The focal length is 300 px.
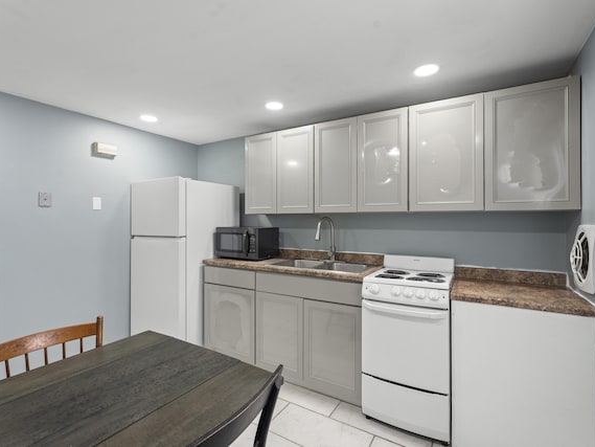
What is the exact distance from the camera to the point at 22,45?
1.66m

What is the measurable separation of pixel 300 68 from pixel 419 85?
870 millimetres

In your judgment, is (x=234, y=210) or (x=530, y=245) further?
(x=234, y=210)

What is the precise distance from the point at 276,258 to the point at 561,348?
223 centimetres

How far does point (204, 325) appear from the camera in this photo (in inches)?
115

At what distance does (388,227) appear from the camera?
263 centimetres

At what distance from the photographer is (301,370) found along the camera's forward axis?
235cm

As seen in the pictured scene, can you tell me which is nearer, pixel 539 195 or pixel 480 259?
pixel 539 195

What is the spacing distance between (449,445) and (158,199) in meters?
2.87

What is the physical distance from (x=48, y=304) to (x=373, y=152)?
2895mm

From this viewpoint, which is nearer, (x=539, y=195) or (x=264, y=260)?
(x=539, y=195)

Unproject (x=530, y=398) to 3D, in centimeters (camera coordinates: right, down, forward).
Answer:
(120, 90, 155)

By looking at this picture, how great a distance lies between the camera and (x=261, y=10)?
1.40 metres

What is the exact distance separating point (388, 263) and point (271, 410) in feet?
6.25

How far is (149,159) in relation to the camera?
3.25 m

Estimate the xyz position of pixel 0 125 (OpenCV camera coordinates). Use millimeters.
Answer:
(-2187, -723, 2229)

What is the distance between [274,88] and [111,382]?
1.98 m

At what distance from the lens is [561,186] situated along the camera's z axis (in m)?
1.75

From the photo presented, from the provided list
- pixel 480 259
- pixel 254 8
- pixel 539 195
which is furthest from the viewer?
pixel 480 259

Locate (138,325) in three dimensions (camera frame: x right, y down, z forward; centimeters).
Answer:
(-157, 100, 298)

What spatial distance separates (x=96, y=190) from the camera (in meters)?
2.80

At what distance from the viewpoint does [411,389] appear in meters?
1.83

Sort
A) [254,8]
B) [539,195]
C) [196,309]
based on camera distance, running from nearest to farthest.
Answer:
1. [254,8]
2. [539,195]
3. [196,309]
